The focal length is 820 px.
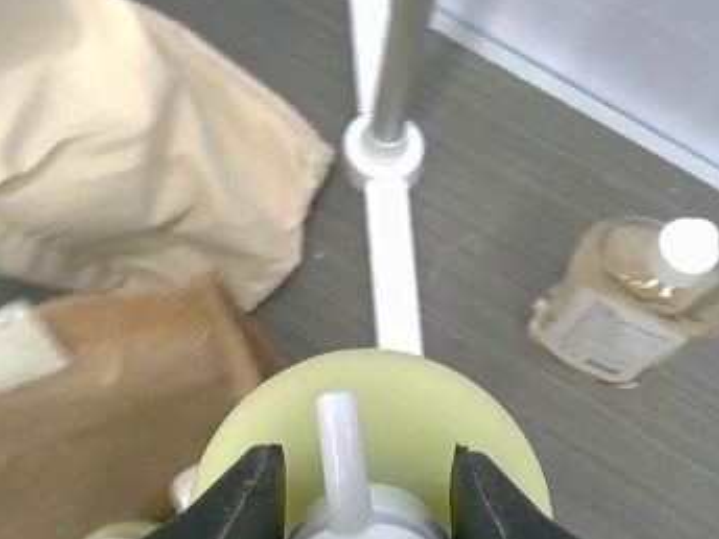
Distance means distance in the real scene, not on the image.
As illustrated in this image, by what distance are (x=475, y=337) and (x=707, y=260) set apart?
0.198m

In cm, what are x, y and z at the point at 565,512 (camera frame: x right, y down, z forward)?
(13.6, 16.1, 52.6)

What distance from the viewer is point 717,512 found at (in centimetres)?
53.0

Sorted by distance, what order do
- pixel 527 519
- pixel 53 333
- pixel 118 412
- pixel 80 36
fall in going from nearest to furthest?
pixel 527 519 < pixel 53 333 < pixel 118 412 < pixel 80 36

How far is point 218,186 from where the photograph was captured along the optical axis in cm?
50.7

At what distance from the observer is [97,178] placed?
442 millimetres

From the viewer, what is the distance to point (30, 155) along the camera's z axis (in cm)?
41.2

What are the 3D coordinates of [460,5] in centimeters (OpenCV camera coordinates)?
(8.0, -20.5, 66.8)

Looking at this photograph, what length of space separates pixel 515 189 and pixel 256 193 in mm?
193

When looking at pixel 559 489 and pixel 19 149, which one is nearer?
pixel 19 149

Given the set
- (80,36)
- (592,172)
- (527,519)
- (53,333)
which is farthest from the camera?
(592,172)

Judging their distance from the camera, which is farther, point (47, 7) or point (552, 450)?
point (552, 450)

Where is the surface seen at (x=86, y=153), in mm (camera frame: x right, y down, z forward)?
(-141, -59, 436)

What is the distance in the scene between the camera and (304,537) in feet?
0.364

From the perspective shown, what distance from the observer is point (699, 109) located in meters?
0.612

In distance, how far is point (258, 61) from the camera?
642mm

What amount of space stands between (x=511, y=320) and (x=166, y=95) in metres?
0.271

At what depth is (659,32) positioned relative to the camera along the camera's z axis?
57.9cm

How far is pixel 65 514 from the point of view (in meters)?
0.424

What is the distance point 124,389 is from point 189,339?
36 millimetres

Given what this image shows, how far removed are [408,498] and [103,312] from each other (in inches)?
8.71

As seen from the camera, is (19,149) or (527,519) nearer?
(527,519)

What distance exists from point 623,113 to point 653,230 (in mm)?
247
